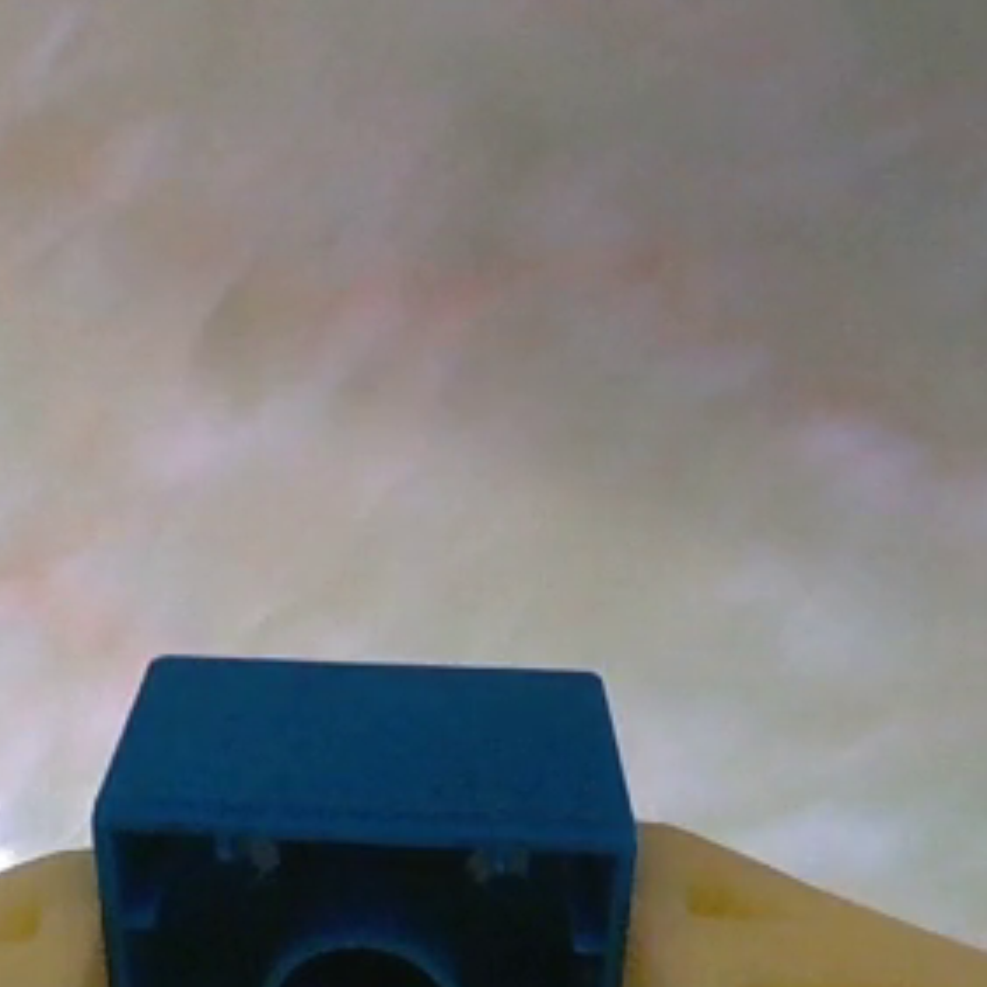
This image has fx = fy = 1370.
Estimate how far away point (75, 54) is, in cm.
19.1
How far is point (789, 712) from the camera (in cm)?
18.5
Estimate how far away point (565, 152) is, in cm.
18.6
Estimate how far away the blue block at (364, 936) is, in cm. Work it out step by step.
Actual size ≈ 3.0 cm
Edge pixels: (106, 936), (624, 936)
Size in the image = 624 - 106 = 518 px
Depth = focal length × actual size / size in the image = 1370 × 3.0 / 518 = 7.9 cm
